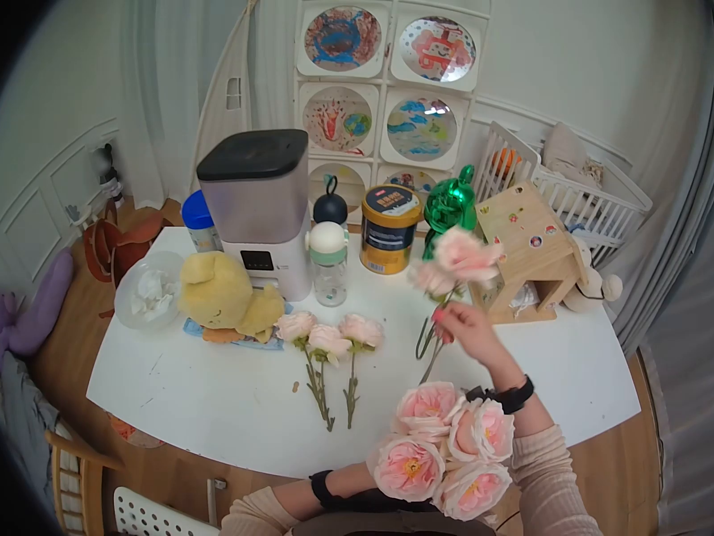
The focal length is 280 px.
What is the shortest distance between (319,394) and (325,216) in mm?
353

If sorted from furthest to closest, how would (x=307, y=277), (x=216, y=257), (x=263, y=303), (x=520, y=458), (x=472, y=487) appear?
(x=307, y=277) → (x=263, y=303) → (x=216, y=257) → (x=520, y=458) → (x=472, y=487)

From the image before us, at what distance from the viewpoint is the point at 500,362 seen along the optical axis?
1.044ft

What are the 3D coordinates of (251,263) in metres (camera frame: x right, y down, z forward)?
(-0.206, -0.008, 0.509)

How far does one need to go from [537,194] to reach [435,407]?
0.491 meters

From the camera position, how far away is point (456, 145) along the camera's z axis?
4.658ft

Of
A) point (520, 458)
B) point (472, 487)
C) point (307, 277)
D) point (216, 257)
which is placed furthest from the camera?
point (307, 277)

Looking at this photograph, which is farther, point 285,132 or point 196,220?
point 196,220

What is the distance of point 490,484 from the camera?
192 mm

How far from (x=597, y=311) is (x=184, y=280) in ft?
3.166

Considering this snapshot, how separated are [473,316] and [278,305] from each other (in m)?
0.347

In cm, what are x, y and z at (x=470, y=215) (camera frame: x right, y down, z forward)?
(23.0, -10.7, 51.9)

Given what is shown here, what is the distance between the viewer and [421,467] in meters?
0.223

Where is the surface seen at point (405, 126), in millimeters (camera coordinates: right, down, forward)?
(260, -800, 1398)

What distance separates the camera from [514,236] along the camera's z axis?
19.20 inches

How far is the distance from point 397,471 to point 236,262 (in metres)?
0.406

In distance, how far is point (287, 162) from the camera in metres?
0.390

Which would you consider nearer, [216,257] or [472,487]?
[472,487]

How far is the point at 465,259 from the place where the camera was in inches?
11.47

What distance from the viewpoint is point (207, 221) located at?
1.639ft

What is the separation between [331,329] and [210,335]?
0.832 ft

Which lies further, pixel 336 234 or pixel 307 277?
pixel 307 277

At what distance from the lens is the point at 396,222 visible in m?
0.543
